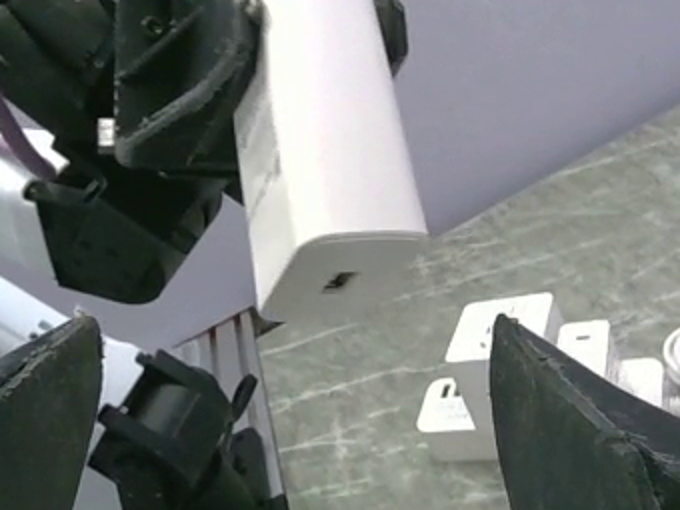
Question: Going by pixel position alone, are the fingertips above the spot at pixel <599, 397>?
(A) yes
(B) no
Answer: A

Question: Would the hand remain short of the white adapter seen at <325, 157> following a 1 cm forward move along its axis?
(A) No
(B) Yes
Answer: B

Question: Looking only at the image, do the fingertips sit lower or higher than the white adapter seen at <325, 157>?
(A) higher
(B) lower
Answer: B

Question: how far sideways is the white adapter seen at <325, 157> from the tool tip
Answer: right 0.6 cm

